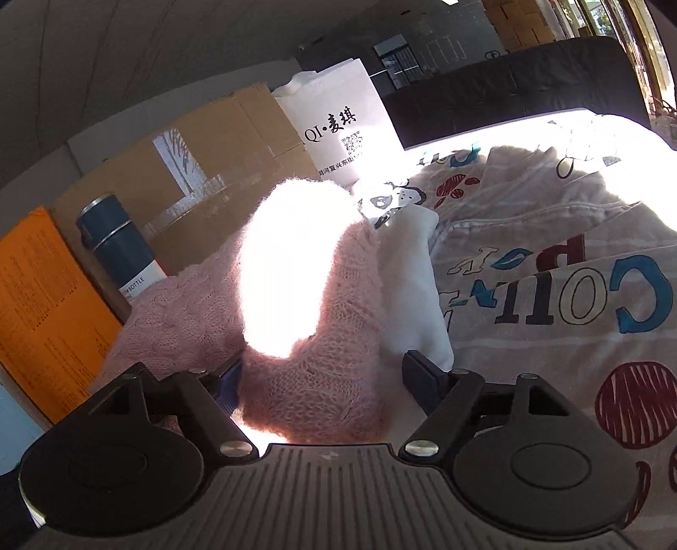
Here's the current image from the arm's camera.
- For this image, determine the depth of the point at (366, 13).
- 383.9 cm.
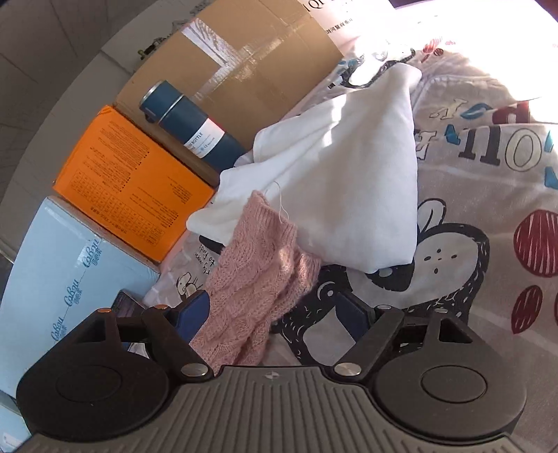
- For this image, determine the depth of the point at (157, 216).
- 47.7 cm.
